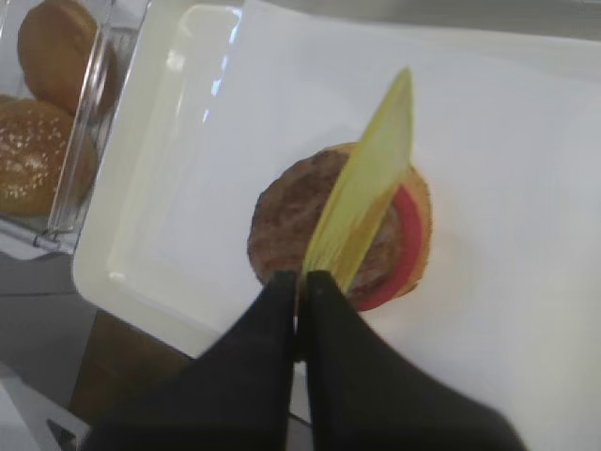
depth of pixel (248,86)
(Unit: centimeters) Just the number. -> 32.4
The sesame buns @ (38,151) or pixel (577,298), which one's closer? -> pixel (577,298)
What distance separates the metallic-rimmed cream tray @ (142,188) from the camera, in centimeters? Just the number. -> 35.8
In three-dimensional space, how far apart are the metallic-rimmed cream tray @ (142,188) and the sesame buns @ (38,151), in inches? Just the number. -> 3.1
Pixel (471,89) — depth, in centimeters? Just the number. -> 25.8
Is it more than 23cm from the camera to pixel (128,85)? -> Yes.
